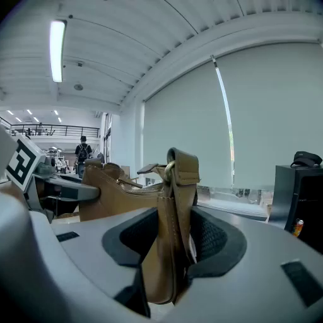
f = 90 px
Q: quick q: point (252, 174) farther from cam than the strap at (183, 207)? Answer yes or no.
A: yes
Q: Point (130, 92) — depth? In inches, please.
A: 82.7 inches
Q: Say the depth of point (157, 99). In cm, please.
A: 171.6 centimetres
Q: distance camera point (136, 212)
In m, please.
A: 0.087 metres
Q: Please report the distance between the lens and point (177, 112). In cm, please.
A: 138.0 centimetres
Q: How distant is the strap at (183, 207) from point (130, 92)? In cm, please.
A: 281.4 centimetres
